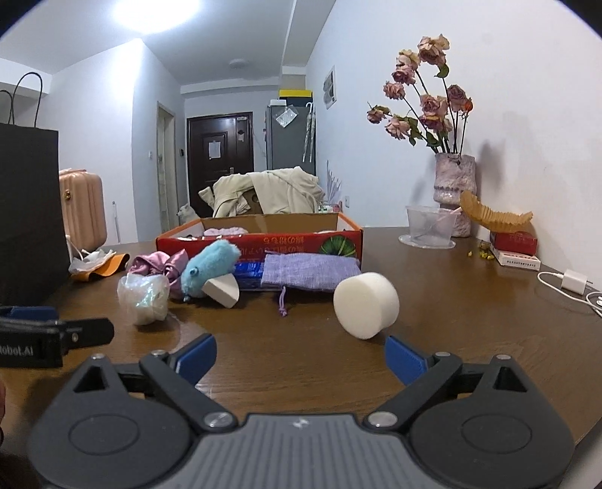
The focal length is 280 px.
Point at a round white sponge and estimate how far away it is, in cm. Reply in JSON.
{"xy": [367, 301], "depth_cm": 24.2}
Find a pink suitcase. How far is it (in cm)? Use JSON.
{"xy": [82, 202], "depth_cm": 53.5}
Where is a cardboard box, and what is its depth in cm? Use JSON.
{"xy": [324, 238], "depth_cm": 40.3}
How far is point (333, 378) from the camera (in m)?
0.208
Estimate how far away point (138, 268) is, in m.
0.358
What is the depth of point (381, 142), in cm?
132.4
